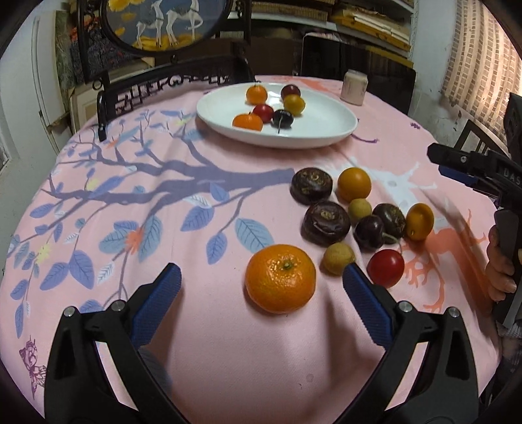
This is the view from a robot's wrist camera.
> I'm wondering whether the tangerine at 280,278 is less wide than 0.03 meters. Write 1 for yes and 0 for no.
0
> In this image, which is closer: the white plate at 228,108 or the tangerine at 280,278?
the tangerine
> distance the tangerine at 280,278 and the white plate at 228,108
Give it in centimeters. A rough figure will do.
about 32 centimeters
